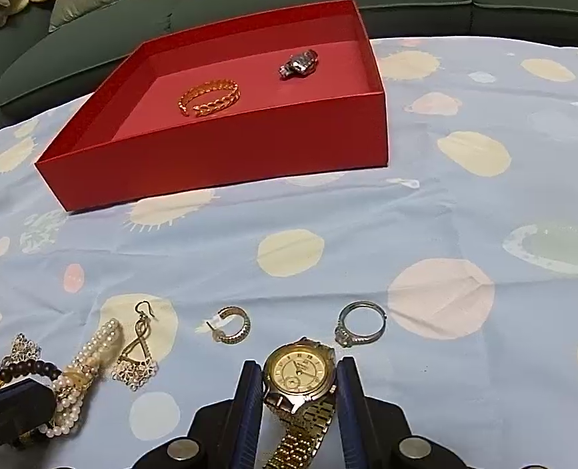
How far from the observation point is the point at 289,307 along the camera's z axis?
0.185 metres

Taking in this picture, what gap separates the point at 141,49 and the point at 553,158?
41.4 centimetres

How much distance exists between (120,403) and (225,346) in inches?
2.26

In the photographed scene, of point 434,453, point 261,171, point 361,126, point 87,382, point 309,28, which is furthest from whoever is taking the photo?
point 309,28

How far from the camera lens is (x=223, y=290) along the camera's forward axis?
0.654 feet

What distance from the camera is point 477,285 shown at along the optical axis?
17.0 centimetres

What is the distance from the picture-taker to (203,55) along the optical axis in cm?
42.5

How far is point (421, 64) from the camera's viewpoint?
332 mm

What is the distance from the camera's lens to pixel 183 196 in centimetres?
26.2

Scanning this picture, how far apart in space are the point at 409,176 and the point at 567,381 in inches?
5.58

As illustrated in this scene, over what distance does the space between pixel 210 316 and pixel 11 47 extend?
58.93 inches

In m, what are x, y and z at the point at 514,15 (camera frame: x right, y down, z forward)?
(0.488, -0.493, 0.711)

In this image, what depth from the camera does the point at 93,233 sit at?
0.850 feet

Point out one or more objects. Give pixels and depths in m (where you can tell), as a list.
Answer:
- gold watch [300, 376]: 0.121 m
- pearl bracelet [83, 366]

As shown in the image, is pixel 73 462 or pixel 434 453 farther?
pixel 73 462

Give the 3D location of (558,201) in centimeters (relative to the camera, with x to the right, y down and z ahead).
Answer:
(14.9, -2.1, 19.2)

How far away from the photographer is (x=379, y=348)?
0.526 ft

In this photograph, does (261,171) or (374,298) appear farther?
(261,171)
